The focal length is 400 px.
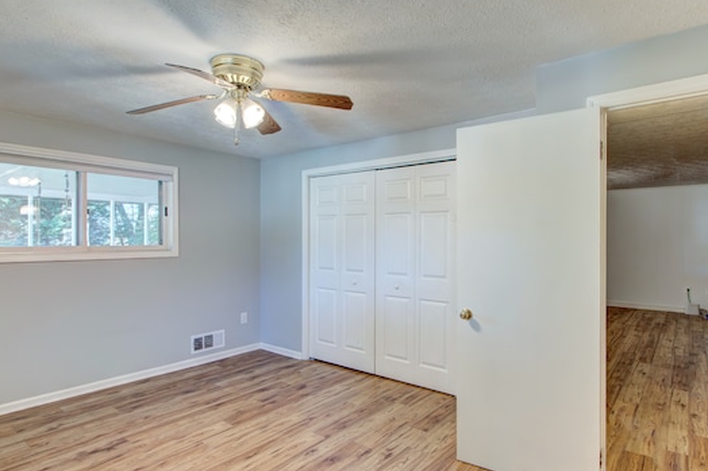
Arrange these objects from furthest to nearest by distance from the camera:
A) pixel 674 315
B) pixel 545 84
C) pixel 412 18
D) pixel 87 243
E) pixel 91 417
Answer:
pixel 674 315 → pixel 87 243 → pixel 91 417 → pixel 545 84 → pixel 412 18

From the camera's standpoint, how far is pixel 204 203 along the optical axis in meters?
4.40

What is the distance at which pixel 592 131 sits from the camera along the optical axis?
75.3 inches

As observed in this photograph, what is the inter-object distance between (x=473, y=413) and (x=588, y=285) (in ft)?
3.25

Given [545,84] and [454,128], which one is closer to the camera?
[545,84]

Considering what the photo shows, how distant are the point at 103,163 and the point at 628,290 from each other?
8.56m

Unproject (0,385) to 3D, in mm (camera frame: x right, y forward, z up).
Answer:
(-2695, 3151, -1154)

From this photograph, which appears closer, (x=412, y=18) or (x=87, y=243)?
(x=412, y=18)

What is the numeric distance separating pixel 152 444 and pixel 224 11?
2.60 metres

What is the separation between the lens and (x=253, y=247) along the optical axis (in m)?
4.86

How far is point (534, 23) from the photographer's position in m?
1.80

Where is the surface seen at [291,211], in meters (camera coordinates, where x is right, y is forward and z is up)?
(-0.71, 4.61, 0.27)

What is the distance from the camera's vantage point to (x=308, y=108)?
9.72ft

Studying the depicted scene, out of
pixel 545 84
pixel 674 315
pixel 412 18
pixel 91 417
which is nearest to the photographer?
pixel 412 18

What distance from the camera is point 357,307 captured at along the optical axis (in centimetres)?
407

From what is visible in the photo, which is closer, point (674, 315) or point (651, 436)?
point (651, 436)

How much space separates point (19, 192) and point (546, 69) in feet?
13.0

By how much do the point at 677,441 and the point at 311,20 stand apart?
10.9 feet

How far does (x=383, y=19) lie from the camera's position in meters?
1.79

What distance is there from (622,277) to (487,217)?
6925 millimetres

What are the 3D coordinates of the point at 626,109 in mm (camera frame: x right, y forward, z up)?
(1438, 2042, 660)

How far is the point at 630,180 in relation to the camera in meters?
6.10

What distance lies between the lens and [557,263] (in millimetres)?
1995
